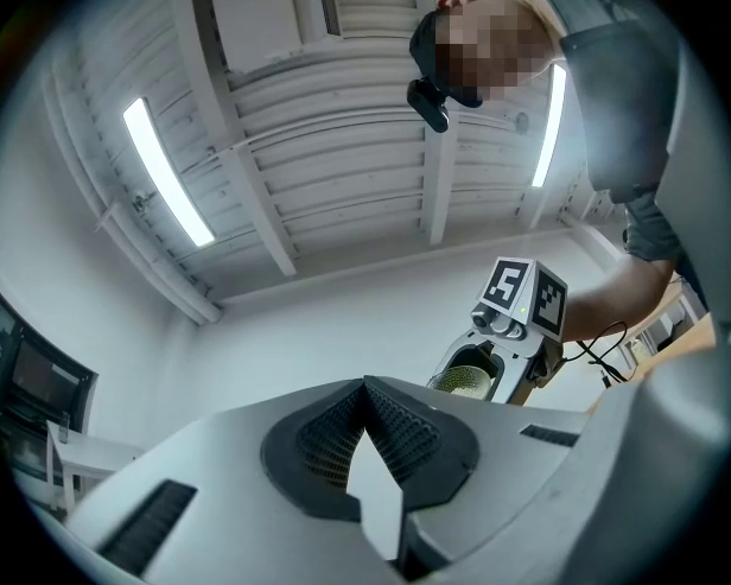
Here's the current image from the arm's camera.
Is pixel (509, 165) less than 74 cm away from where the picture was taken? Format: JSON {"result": false}
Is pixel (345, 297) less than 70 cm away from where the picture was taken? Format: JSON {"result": false}
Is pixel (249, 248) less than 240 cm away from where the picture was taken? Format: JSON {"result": true}
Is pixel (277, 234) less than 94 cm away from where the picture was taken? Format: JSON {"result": false}
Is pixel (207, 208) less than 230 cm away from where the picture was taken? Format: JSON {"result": true}
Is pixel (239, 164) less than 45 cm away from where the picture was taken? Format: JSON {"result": false}
